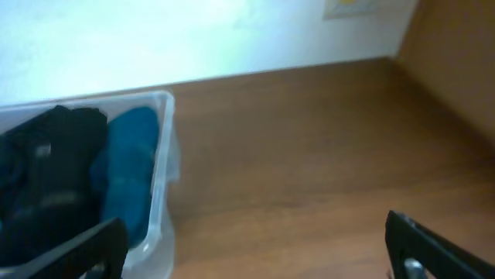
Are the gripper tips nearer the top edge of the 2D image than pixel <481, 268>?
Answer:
Yes.
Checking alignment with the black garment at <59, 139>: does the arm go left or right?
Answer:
That's left.
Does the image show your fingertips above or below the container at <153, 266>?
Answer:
In the image, the fingertips are above the container at <153, 266>.
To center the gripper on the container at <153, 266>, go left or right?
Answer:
Left, I think.
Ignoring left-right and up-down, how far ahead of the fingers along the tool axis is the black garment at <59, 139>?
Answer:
About 22.2 cm, forward only.
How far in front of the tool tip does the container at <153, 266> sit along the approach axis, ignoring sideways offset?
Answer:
That'd be 16.6 cm.
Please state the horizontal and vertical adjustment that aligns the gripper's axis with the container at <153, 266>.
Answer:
It's 12.7 cm to the left and 23.1 cm down in the gripper's frame.
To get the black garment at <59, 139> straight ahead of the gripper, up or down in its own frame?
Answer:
Shift down.
